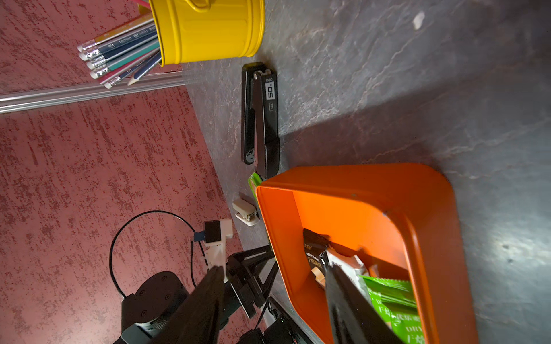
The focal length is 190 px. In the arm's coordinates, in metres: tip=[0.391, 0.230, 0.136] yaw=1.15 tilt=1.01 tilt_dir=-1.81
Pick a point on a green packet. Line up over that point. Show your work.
Green packet: pixel (391, 293)
Where the gripper would land: (273, 278)
Error right in the picture: about 0.029 m
Error up in the picture: about -0.089 m
Picture right, in the arm's axes = (cos(yaw), sin(yaw)) = (cos(1.15), sin(1.15)) = (0.408, 0.913)
Picture up, in the arm's axes = (-sin(yaw), cos(yaw)) = (-0.913, 0.408)
Move = error right * picture right + error up * picture up = 0.029 * (0.408, 0.913) + (-0.089) * (-0.913, 0.408) = (0.093, -0.010) m
Goal = tip + move = (0.391, 0.230) + (0.093, -0.010) = (0.484, 0.220) m
Distance to move = sqrt(0.093^2 + (-0.010)^2) = 0.094 m
Lined up before the move (within 0.02 m)? 0.094 >= 0.02, so no
